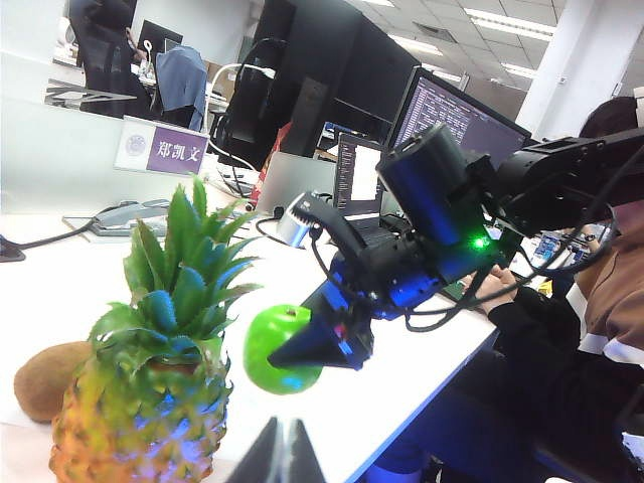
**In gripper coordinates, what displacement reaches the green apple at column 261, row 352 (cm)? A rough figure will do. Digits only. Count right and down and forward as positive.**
(-5, 18, 22)

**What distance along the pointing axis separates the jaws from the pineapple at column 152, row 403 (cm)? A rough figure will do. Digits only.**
11

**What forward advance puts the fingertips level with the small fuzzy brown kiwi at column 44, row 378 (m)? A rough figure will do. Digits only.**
0.18

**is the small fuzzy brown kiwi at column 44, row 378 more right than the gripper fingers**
no

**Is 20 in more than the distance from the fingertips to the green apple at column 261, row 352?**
yes

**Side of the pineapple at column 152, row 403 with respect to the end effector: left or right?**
left

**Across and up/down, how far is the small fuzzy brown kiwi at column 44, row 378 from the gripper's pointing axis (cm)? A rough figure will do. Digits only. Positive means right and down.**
(-20, 17)

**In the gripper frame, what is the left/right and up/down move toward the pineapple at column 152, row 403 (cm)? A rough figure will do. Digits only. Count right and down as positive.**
(-9, 12)

